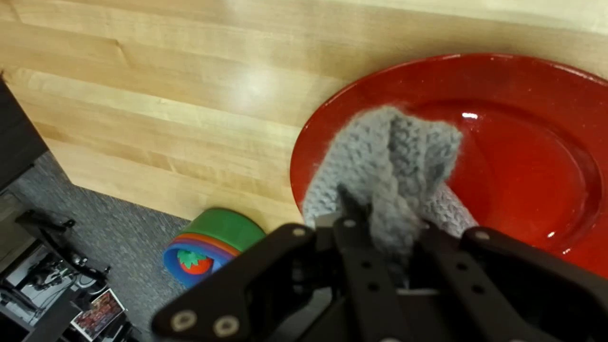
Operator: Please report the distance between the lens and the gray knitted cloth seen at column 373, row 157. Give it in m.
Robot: Estimated at 0.135 metres.
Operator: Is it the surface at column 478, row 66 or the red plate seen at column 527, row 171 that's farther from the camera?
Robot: The more distant is the red plate seen at column 527, row 171.
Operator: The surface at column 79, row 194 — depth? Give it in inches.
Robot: Close to 116.2 inches.
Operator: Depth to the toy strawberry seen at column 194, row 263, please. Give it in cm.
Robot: Approximately 40.4 centimetres.
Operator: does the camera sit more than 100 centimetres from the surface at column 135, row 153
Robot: no
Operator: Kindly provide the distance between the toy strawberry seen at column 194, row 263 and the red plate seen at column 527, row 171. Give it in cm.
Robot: Somewhere around 34.2 centimetres.
